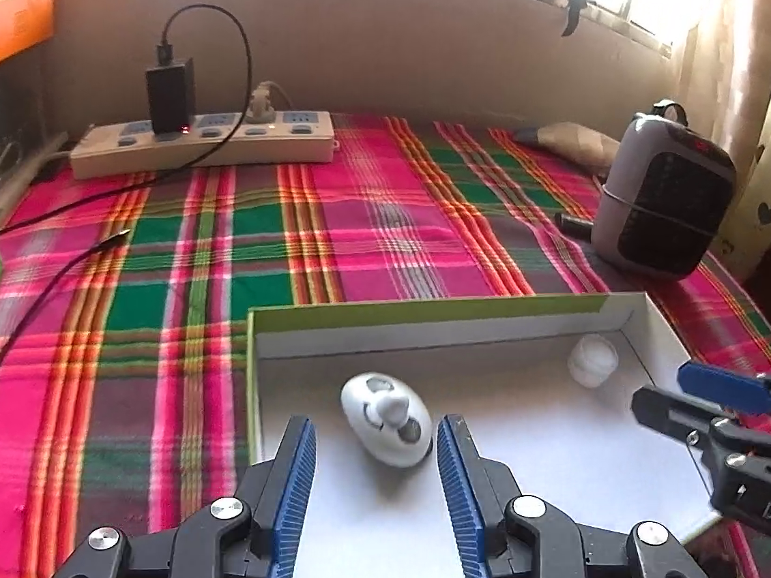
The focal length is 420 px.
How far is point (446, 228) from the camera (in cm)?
31.1
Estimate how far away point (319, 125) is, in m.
0.364
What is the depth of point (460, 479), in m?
0.088
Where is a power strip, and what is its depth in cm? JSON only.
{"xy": [126, 147], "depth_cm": 30.9}
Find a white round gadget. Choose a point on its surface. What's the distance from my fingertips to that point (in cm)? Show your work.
Where the fingertips would meet: pixel (373, 429), depth ≈ 13.1 cm
White round gadget: pixel (387, 415), depth ≈ 16.8 cm
Ahead = object depth - fingertip depth = 16.8 - 13.1 = 3.7 cm
Right of the fingertips ≈ 0.6 cm
Down from the fingertips ≈ 0.4 cm
Distance = √(ahead² + right² + down²) = √(3.7² + 0.6² + 0.4²) = 3.8 cm
